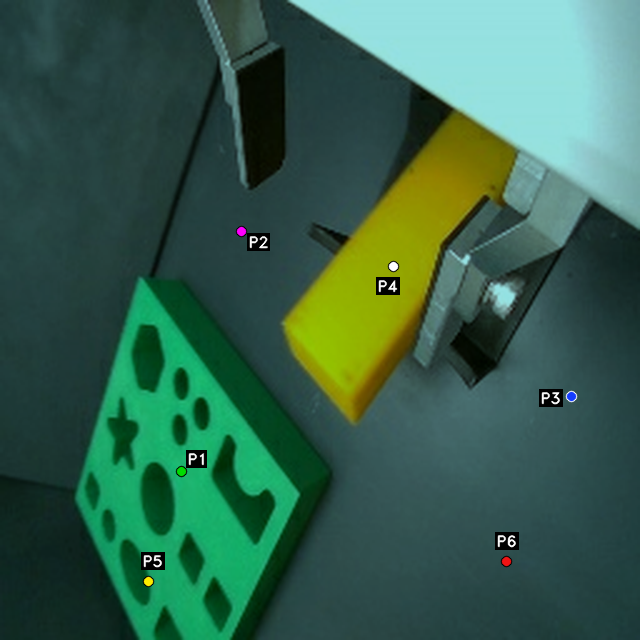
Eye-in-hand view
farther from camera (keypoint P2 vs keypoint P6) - keypoint P2
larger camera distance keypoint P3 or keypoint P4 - keypoint P3
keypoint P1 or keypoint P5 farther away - keypoint P5
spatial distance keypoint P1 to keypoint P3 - 30.9 centimetres
